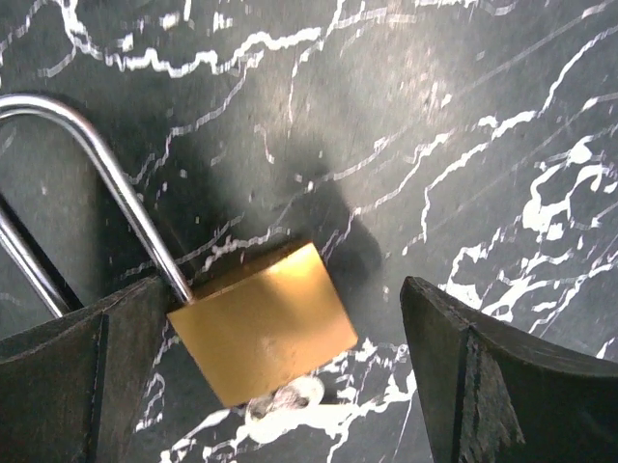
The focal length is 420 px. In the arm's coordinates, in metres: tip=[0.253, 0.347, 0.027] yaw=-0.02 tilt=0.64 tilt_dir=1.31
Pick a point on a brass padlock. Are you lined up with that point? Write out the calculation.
Brass padlock: at (265, 324)
Where the gripper would land if lowered vertically: (281, 285)
Gap right in the image ≈ -0.007 m
Gap up in the image ≈ -0.012 m
Image right, in the arm's axes = (cos(yaw), sin(yaw)) = (cos(-0.02), sin(-0.02)) = (1.000, -0.020)
Image up, in the arm's axes = (-sin(yaw), cos(yaw)) = (0.020, 1.000)
Move = gap right × image right + gap up × image up = -0.007 × (1.000, -0.020) + (-0.012) × (0.020, 1.000) = (-0.007, -0.012) m
Goal = tip + move = (0.253, 0.347) + (-0.007, -0.012) = (0.246, 0.335) m
Distance to move = √((-0.007)² + (-0.012)²) = 0.014 m
Lined up (within 0.02 m)? 0.014 < 0.02, so yes
